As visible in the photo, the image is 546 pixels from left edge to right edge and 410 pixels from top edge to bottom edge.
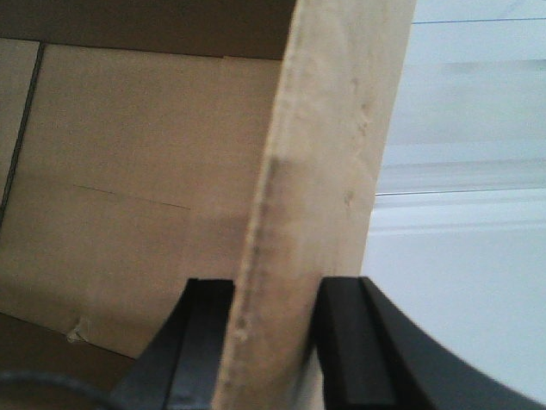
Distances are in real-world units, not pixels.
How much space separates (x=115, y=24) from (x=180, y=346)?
0.34 metres

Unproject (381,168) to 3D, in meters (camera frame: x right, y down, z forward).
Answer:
(0.099, -0.033, 0.388)

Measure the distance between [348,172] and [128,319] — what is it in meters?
0.29

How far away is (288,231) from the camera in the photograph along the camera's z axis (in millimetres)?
81

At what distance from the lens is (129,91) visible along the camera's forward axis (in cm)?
39.0

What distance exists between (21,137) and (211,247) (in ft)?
0.75

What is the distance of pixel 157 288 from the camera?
1.198 feet

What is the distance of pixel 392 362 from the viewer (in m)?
0.08

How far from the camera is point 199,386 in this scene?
78mm

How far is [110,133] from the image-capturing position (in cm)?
39.1

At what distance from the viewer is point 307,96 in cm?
8.4

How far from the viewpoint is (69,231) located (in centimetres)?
39.0

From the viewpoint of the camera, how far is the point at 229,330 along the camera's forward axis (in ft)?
0.24

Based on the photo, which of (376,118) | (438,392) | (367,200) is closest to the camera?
(438,392)

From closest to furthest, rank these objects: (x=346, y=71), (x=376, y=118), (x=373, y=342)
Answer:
1. (x=373, y=342)
2. (x=346, y=71)
3. (x=376, y=118)

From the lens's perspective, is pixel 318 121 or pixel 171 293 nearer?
pixel 318 121

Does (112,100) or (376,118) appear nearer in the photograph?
(376,118)

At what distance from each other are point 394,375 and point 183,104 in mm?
338

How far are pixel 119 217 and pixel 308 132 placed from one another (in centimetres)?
32.8

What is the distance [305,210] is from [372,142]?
0.330 ft

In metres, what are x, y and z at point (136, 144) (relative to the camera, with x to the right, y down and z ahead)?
(-0.121, -0.054, 0.381)

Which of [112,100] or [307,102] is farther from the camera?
[112,100]

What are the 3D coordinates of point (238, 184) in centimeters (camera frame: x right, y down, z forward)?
(-2.9, -1.7, 36.1)
